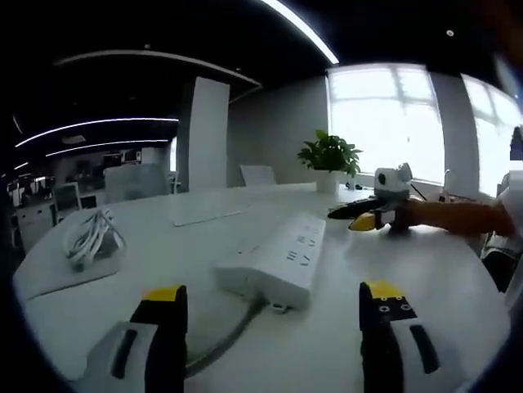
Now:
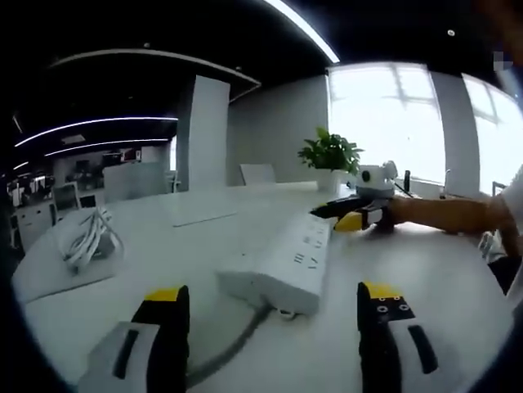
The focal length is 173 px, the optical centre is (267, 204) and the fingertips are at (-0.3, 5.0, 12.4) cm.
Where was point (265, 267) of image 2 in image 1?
[259, 264]
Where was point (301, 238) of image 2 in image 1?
[296, 237]
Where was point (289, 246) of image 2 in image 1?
[284, 244]
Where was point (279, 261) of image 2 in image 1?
[273, 258]
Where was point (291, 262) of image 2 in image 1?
[284, 259]
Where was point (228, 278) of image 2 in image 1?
[224, 275]
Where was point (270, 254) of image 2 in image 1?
[265, 252]
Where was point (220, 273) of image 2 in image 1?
[216, 270]
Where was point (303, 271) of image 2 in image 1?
[295, 268]
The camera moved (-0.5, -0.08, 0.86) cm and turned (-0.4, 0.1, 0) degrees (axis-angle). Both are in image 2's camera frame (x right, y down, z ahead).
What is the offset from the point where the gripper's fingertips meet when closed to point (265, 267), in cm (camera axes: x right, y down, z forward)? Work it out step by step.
Match in image 1: (259, 264)
Lens distortion: small
With the camera's turn undone = (259, 264) rotated by (0.4, -0.1, 0) degrees = (259, 263)
Parallax in x = 259 - 265 = -6 px, too small to triangulate
Depth by eye: about 12.7 cm
Right of the camera: about -0.2 cm
Down from the camera: about 4.8 cm
Offset = (right, down, depth) - fingertips = (-0.2, 4.8, 12.7) - (-0.3, 5.0, 12.4) = (0.1, -0.2, 0.3) cm
Between the fingers? yes
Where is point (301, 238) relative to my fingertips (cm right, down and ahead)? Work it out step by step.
Match in image 1: (296, 237)
Lens distortion: small
With the camera's turn undone = (296, 237) rotated by (0.4, -0.1, 0) degrees = (296, 236)
Parallax in x = 296 - 301 = -5 px, too small to triangulate
Depth by eye: about 19.3 cm
Right of the camera: about 3.9 cm
Down from the camera: about 3.9 cm
Offset = (right, down, depth) - fingertips = (3.9, 3.9, 19.3) - (-0.3, 5.0, 12.4) = (4.2, -1.1, 6.9) cm
Between the fingers? no
